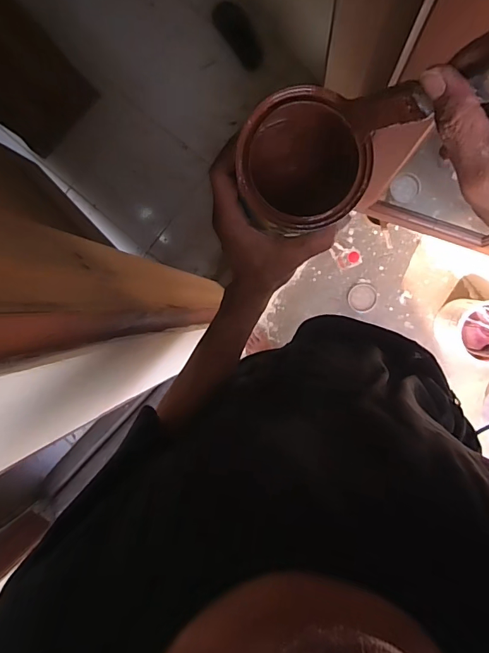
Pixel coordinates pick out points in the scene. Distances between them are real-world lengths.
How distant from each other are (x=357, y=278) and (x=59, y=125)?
123.4 centimetres

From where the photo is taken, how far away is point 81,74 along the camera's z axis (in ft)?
5.14

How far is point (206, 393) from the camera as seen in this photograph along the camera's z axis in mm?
447

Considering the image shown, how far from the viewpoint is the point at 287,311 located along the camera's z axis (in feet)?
4.57

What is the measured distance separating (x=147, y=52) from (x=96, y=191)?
557mm

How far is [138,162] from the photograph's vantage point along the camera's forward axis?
1637 millimetres

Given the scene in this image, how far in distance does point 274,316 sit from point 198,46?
3.424 feet

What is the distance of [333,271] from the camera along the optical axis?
4.551ft

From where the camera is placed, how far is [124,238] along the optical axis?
161.2 centimetres

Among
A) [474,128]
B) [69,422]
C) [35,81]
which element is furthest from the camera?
[35,81]

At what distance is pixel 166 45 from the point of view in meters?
1.58

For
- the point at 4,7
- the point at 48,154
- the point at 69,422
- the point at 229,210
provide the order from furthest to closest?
1. the point at 48,154
2. the point at 4,7
3. the point at 69,422
4. the point at 229,210

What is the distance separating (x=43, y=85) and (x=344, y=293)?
1260 mm

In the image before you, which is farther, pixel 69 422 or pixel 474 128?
pixel 69 422

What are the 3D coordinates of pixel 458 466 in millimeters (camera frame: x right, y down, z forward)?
(145, 94, 284)

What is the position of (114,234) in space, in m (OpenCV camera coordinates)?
(-0.496, -0.349, 1.594)

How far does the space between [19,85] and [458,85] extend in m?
1.61

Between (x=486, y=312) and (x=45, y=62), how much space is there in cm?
164.8

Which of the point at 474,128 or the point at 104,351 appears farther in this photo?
the point at 104,351

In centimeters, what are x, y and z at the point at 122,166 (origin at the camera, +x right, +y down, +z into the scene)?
(-47.6, -62.5, 164.4)

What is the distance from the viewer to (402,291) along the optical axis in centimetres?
135.6

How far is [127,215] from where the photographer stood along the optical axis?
1.64m

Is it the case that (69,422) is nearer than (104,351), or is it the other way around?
(104,351)
